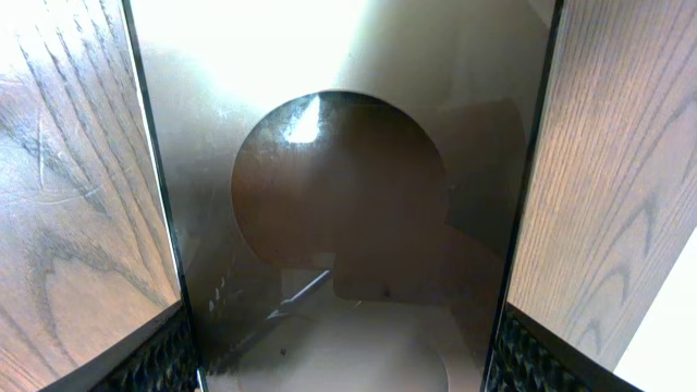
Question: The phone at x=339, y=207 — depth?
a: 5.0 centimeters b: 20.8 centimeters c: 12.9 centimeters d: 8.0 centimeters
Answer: d

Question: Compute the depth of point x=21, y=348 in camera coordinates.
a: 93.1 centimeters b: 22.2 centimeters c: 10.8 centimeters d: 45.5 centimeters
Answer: b

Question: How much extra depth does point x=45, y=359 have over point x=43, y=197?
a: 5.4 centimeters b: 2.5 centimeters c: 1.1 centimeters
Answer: a

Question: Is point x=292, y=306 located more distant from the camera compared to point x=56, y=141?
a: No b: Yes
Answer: a

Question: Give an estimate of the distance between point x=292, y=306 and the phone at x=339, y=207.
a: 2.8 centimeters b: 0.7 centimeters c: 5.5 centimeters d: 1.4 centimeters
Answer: a

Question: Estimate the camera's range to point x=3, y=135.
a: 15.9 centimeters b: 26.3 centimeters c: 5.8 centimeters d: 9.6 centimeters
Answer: a

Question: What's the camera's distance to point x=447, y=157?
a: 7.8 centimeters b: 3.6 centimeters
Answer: a

